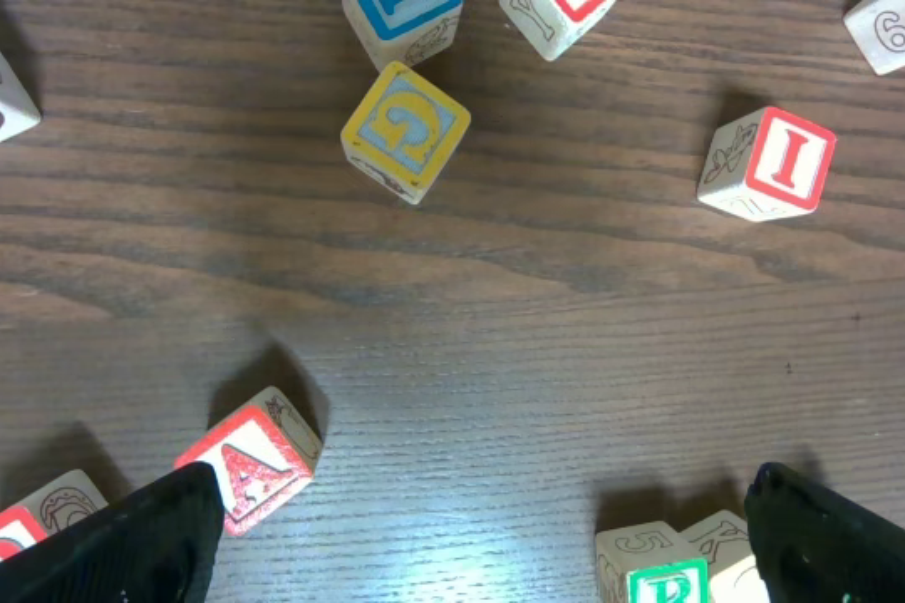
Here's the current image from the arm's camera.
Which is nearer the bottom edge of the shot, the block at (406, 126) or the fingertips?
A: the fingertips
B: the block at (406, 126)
A
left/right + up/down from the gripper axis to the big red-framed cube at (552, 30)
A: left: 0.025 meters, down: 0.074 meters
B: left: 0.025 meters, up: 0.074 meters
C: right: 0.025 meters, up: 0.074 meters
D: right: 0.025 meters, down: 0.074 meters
C
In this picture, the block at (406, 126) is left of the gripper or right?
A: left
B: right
A
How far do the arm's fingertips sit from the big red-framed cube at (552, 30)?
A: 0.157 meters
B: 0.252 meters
A
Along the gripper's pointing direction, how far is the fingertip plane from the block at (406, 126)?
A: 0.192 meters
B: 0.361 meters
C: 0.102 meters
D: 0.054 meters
C
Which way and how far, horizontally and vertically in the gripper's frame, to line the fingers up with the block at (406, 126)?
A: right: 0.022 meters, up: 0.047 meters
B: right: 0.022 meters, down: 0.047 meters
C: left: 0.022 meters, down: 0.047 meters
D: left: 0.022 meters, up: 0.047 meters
D
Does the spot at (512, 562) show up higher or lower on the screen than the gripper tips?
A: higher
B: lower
B
